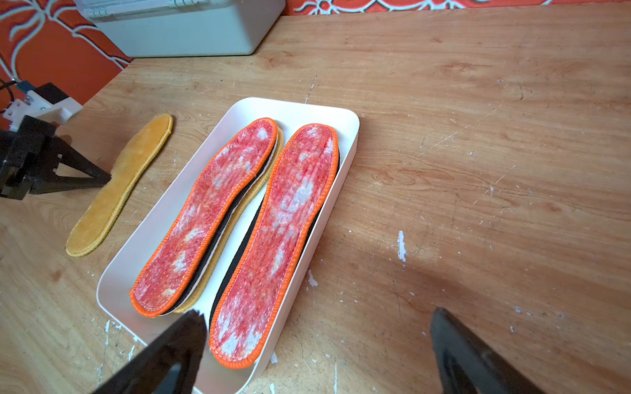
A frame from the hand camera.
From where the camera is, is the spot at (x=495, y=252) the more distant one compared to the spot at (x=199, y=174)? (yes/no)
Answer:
No
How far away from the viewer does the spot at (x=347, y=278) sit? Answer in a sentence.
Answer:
The depth of the spot at (x=347, y=278) is 22.0 centimetres.
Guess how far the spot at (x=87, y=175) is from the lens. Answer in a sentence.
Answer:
Judging by eye, the spot at (x=87, y=175) is 37.0 centimetres from the camera.
